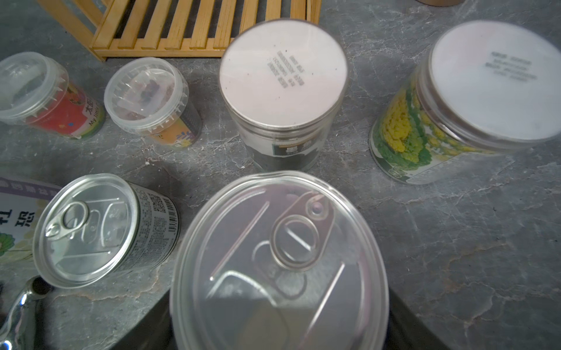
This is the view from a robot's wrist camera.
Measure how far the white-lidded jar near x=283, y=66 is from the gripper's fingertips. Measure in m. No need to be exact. around 0.12 meters
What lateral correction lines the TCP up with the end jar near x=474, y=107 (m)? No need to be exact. 0.12 meters to the right
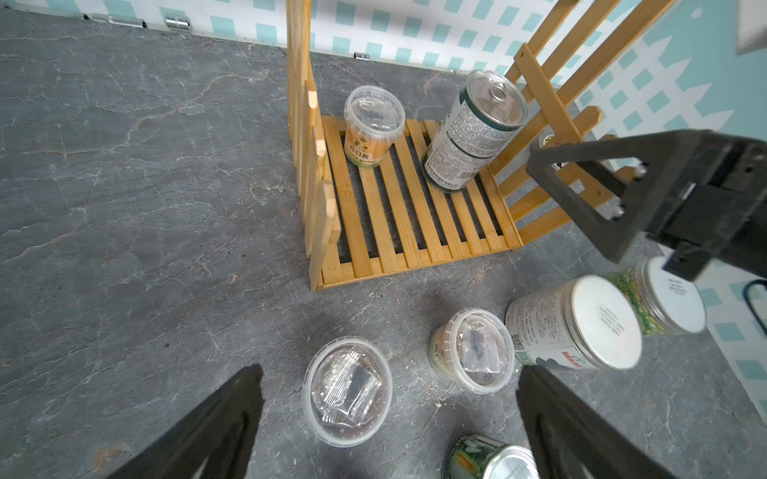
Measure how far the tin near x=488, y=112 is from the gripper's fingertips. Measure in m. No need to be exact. around 0.26 meters
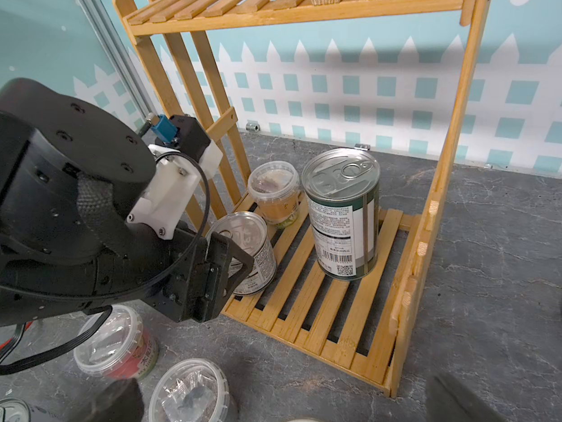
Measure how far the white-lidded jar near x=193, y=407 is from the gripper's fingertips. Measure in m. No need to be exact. around 0.21 meters
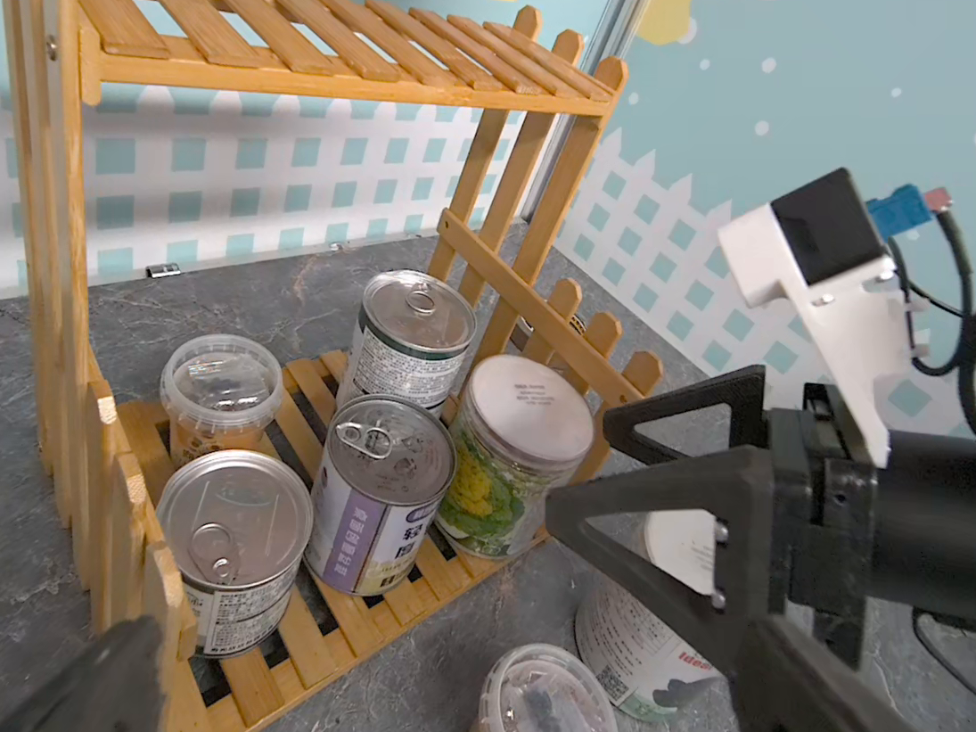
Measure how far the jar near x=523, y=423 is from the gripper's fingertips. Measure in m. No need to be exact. around 0.27 meters
